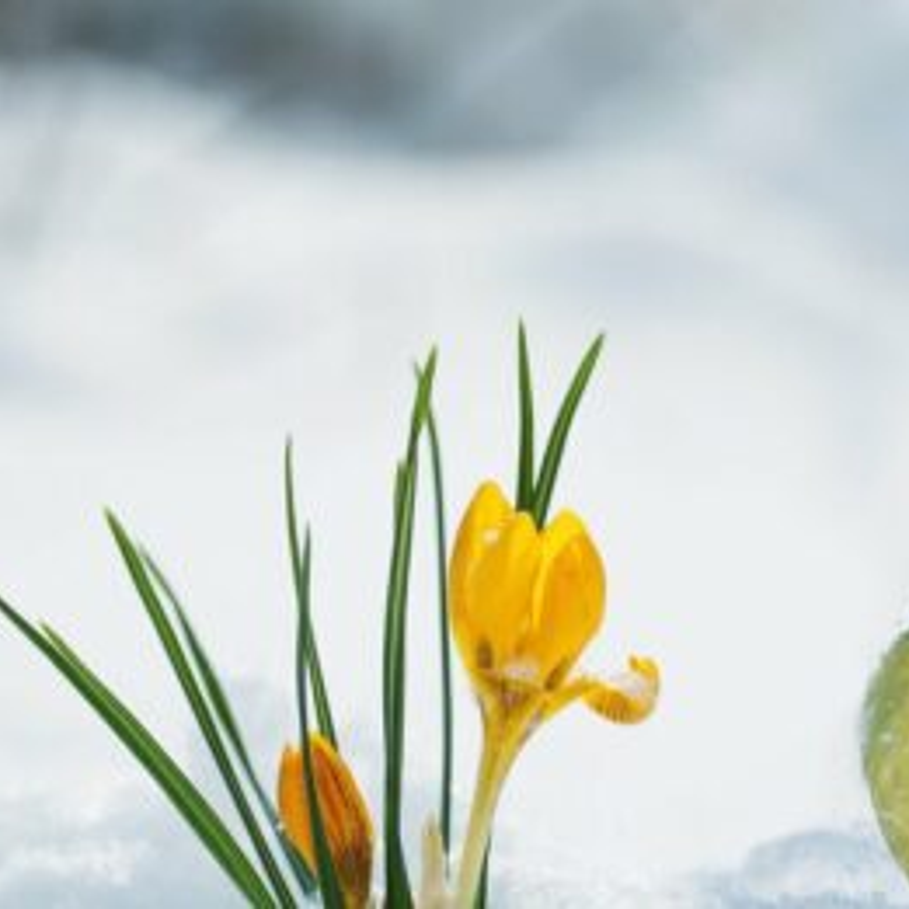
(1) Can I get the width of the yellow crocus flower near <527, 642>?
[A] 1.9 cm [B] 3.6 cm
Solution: B
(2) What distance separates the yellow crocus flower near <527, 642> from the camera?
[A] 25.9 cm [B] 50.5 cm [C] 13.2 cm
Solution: B
